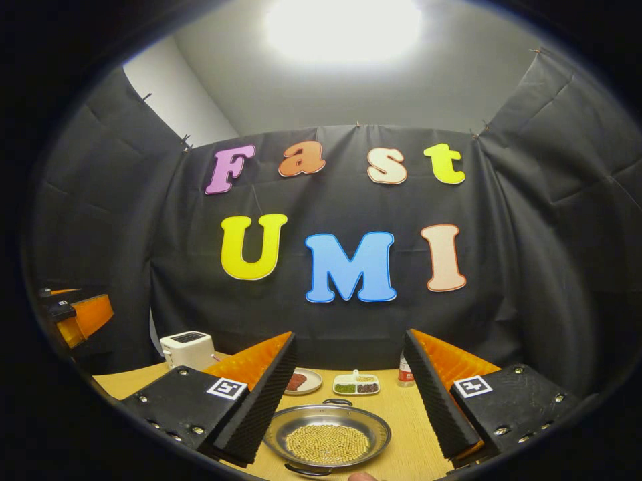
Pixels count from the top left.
measured depth of the point at (x=328, y=137): 104 cm.
the point at (x=411, y=395) → the point at (x=235, y=103) length: 319 cm.
the point at (x=277, y=160)–the point at (x=335, y=89) distance: 157 cm.
range the point at (x=252, y=198) to the point at (x=289, y=89): 184 cm.
